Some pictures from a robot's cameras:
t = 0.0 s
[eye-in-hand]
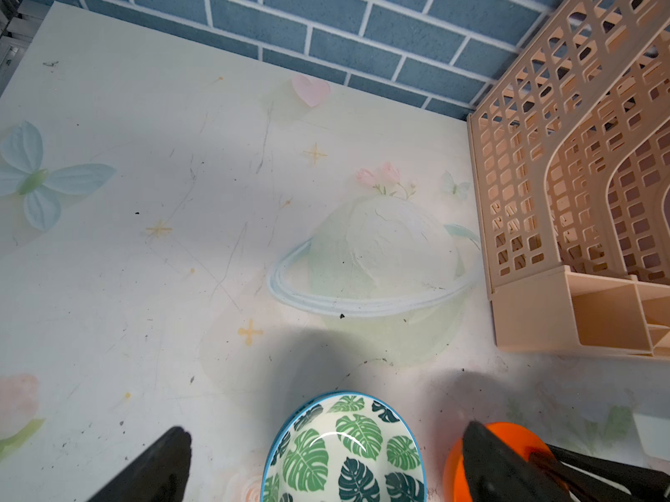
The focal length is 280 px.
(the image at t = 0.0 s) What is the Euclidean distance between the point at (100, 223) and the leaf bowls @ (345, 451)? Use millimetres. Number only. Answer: 306
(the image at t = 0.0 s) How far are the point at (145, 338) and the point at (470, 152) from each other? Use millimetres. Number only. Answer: 460
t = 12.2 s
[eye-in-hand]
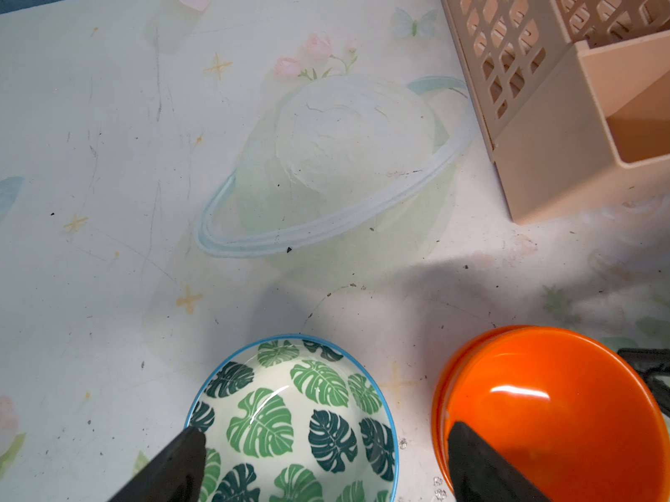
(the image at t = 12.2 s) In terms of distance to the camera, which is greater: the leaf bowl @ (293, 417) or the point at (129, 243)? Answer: point at (129, 243)
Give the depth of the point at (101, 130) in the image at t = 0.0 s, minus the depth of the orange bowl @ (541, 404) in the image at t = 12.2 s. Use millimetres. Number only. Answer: 117
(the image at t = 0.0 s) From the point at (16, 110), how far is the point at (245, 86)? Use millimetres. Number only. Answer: 234
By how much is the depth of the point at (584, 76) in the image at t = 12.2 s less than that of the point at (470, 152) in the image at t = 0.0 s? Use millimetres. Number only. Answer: 271
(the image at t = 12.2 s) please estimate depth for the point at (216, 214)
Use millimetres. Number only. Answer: 251
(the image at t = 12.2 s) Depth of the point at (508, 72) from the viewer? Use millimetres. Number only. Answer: 211
